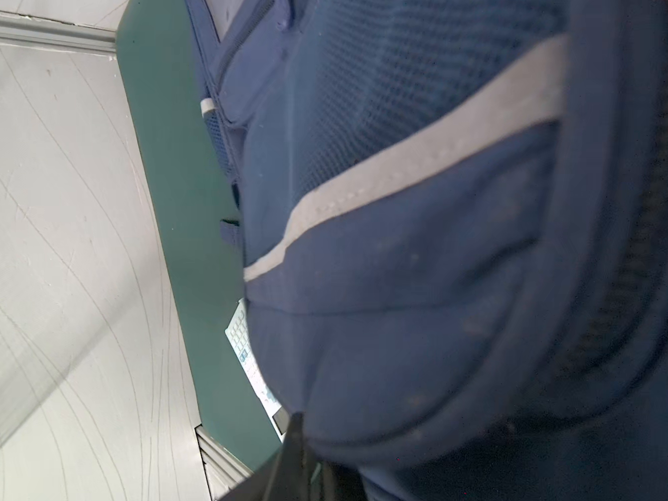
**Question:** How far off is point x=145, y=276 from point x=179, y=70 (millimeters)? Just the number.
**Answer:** 343

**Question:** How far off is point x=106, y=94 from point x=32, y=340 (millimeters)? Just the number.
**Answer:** 399

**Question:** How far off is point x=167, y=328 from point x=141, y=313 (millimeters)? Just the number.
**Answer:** 54

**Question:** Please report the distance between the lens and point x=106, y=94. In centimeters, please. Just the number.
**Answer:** 55.1

